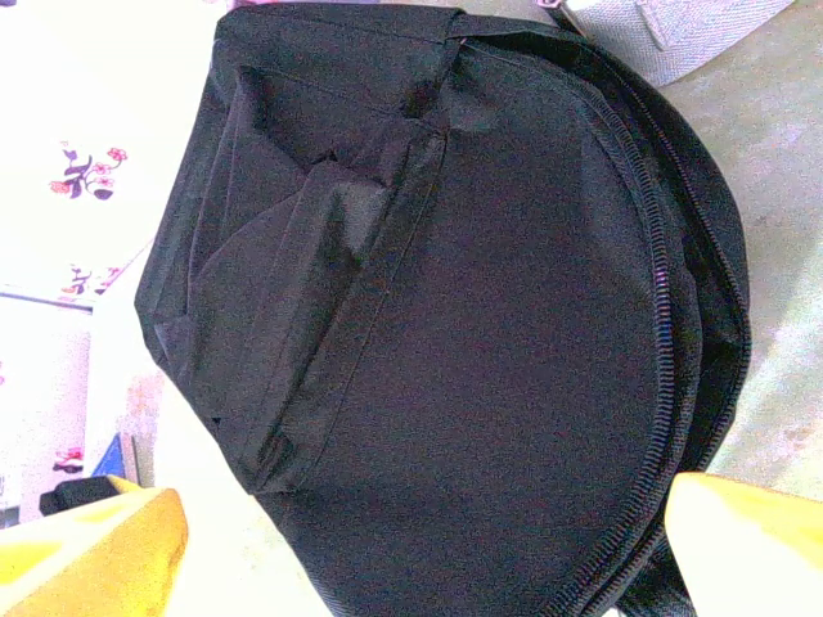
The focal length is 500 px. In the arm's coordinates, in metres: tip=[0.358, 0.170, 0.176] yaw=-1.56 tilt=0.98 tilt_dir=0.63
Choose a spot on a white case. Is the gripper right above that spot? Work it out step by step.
White case: pixel (695, 32)
Where the gripper would land: (614, 485)
Offset right in the picture ≈ 0.047 m
Offset up in the picture ≈ 0.181 m
Picture right, in the arm's axes = (cos(yaw), sin(yaw)) = (cos(-1.56), sin(-1.56)) = (0.011, -1.000)
Picture up, in the arm's axes = (-sin(yaw), cos(yaw)) = (1.000, 0.011)
Move = offset right × picture right + offset up × picture up = 0.047 × (0.011, -1.000) + 0.181 × (1.000, 0.011) = (0.182, -0.045) m
New position = tip + move = (0.358, 0.170) + (0.182, -0.045) = (0.540, 0.125) m
Length of the move = √(0.182² + (-0.045)²) = 0.187 m
Lined up (within 0.02 m)? 0.187 ≥ 0.02, so no
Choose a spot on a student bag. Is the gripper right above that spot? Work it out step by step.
Student bag: pixel (489, 334)
Where the gripper would land: (614, 485)
Offset right in the picture ≈ -0.051 m
Offset up in the picture ≈ 0.063 m
Picture right, in the arm's axes = (cos(yaw), sin(yaw)) = (cos(-1.56), sin(-1.56)) = (0.011, -1.000)
Picture up, in the arm's axes = (-sin(yaw), cos(yaw)) = (1.000, 0.011)
Move = offset right × picture right + offset up × picture up = -0.051 × (0.011, -1.000) + 0.063 × (1.000, 0.011) = (0.062, 0.052) m
New position = tip + move = (0.358, 0.170) + (0.062, 0.052) = (0.420, 0.222) m
Length of the move = √(0.062² + 0.052²) = 0.081 m
Lined up (within 0.02 m)? 0.081 ≥ 0.02, so no
